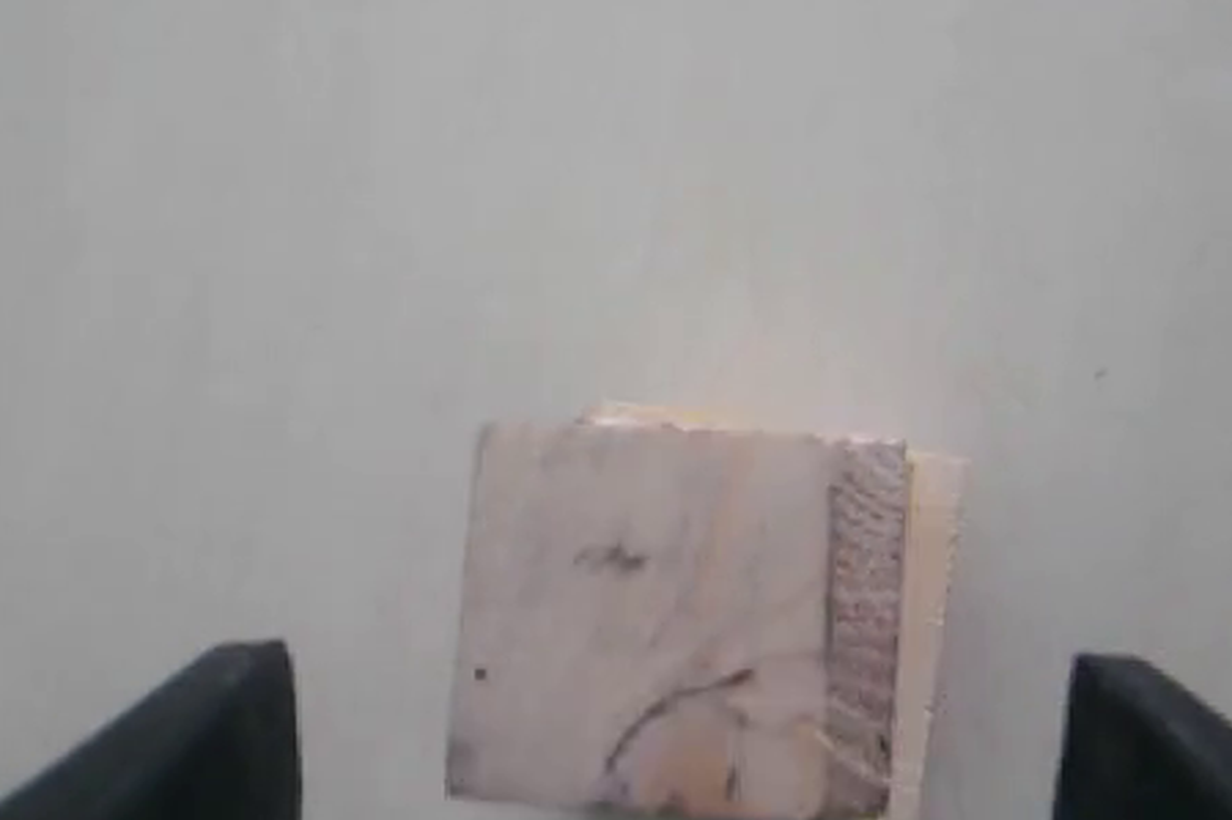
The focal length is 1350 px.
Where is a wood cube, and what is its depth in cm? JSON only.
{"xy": [703, 607], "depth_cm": 13.5}
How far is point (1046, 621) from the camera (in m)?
0.354
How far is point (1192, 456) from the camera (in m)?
0.357
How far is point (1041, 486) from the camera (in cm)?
35.9
